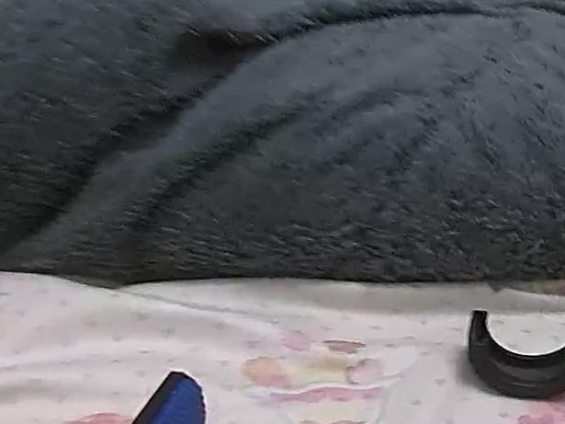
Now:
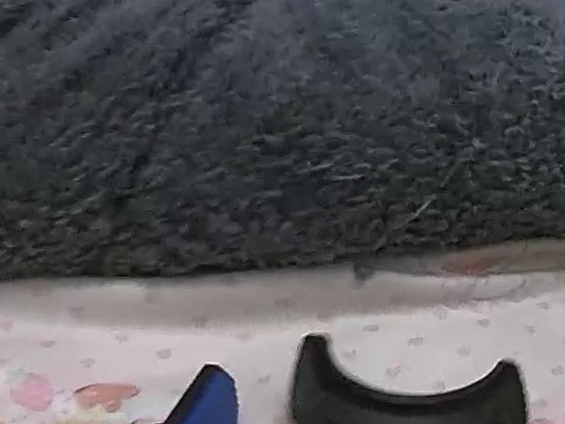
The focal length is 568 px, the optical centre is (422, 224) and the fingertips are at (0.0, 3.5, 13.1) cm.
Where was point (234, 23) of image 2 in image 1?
[431, 134]
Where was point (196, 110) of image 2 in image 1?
[413, 182]
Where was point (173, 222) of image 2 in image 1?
[394, 246]
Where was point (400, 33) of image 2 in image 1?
[525, 146]
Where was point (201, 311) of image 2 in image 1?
[398, 303]
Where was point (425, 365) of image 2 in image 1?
[533, 342]
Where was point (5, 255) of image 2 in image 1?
[280, 258]
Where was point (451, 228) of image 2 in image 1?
[549, 263]
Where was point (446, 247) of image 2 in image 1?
[545, 276]
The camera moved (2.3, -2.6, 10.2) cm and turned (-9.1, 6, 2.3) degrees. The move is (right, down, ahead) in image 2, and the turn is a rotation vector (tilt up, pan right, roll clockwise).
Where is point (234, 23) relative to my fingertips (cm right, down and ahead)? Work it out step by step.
In image 1: (431, 134)
Lens distortion: too large to triangulate
Depth by eye ≈ 12.7 cm
Right of the camera ≈ -4.6 cm
Down from the camera ≈ -4.9 cm
From the fingertips = (right, down, depth) - fingertips = (-4.6, -4.9, 12.7) - (0.0, 3.5, 13.1) = (-4.6, -8.4, -0.4) cm
Would closing now pinch that exact spot? no
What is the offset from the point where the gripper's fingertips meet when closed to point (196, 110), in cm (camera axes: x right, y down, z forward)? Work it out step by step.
In image 1: (413, 182)
Lens distortion: too large to triangulate
Depth by eye ≈ 12.1 cm
Right of the camera ≈ -5.2 cm
Down from the camera ≈ -2.6 cm
From the fingertips = (right, down, depth) - fingertips = (-5.2, -2.6, 12.1) - (0.0, 3.5, 13.1) = (-5.2, -6.1, -1.0) cm
Would closing now pinch that exact spot? no
